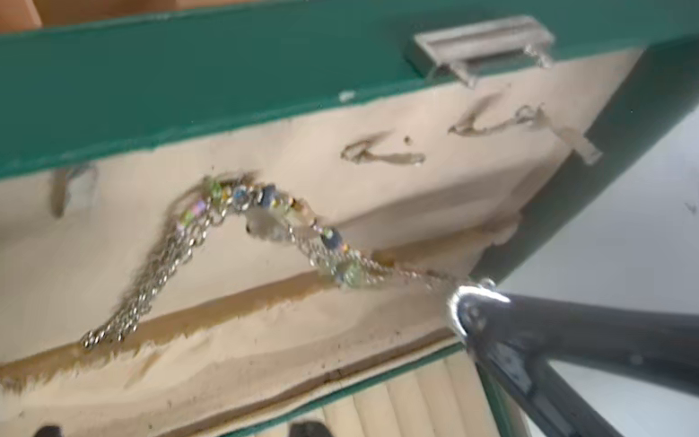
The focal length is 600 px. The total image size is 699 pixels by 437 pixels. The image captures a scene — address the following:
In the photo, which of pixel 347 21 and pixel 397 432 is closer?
pixel 347 21

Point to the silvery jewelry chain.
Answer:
(172, 257)

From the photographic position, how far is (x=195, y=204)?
15.1 cm

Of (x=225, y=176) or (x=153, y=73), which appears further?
(x=225, y=176)

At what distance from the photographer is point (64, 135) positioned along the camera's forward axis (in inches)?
3.40

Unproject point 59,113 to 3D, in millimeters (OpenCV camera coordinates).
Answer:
(-46, -15, 88)

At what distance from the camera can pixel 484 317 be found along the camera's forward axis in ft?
0.594

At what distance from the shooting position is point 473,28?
13.4 cm

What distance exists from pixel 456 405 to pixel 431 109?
0.558 feet

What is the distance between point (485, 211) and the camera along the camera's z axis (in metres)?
0.257

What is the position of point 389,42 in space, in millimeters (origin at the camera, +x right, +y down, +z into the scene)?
(8, -34, 125)

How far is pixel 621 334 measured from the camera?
17.7 centimetres

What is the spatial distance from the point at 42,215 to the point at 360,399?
0.185 metres

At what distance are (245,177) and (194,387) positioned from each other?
4.29 inches

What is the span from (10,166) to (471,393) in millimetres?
260

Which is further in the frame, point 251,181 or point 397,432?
point 397,432

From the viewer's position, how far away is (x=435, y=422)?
0.977 feet

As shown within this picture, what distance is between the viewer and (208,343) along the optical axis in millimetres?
217
